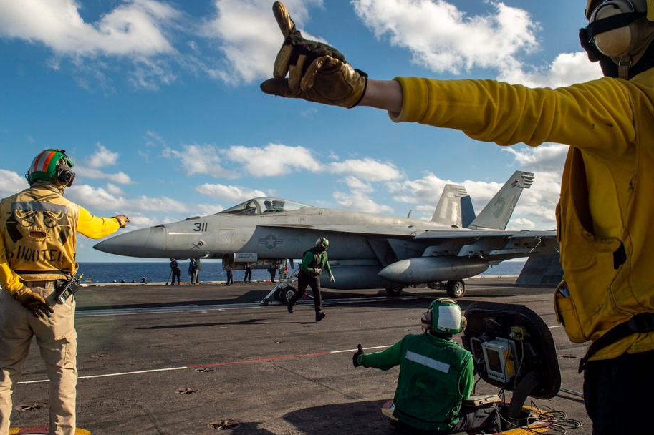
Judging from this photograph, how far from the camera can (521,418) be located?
3.56m

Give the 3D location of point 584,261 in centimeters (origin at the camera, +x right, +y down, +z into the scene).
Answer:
(92, 16, 161)

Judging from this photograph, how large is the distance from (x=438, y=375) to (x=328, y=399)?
1.46m

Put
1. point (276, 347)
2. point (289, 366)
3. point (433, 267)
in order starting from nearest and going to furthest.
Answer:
point (289, 366), point (276, 347), point (433, 267)

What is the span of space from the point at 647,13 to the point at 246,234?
1221cm

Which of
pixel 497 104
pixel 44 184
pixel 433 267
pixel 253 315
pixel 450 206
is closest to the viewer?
pixel 497 104

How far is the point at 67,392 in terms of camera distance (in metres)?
3.03

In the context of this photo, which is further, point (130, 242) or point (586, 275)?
point (130, 242)

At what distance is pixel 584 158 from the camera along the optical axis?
5.44 ft

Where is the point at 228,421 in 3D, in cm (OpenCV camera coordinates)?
(-81, 168, 375)

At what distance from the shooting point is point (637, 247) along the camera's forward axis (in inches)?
58.2

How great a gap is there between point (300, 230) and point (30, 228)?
1108 cm

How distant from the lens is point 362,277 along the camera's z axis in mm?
14747

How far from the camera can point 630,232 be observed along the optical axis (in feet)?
4.91

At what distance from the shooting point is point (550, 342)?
3.05 m

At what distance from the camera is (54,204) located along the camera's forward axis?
319cm

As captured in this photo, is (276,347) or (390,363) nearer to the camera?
(390,363)

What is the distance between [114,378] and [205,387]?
1.10 m

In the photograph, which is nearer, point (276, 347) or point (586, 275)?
point (586, 275)

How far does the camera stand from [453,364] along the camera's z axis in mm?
3237

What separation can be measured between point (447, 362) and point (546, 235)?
13.9 metres

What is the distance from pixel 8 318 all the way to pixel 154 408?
5.17 ft

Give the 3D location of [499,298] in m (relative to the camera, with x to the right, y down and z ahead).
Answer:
(6.36, 2.99, 16.72)
